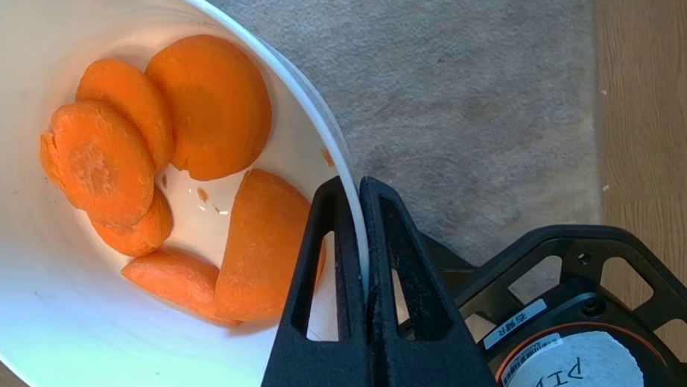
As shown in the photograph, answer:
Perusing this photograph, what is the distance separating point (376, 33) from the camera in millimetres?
719

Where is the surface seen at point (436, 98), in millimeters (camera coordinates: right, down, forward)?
(143, -147, 757)

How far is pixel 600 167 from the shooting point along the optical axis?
0.807m

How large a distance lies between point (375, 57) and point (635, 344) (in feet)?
1.878

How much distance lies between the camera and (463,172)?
2.629ft

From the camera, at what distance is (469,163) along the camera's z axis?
0.796 meters

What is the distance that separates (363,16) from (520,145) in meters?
0.323

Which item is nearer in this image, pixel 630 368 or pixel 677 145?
pixel 630 368

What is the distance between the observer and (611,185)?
2.702 ft

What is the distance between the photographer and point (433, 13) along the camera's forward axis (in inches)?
27.90

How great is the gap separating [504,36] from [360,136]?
0.258 metres

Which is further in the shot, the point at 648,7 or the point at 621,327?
the point at 648,7

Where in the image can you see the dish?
(24, 297)

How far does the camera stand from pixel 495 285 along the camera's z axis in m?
0.294

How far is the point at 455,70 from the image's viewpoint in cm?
74.1

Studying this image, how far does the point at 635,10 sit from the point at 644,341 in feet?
2.125

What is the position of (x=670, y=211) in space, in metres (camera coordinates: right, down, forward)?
(0.560, 0.031, 0.843)
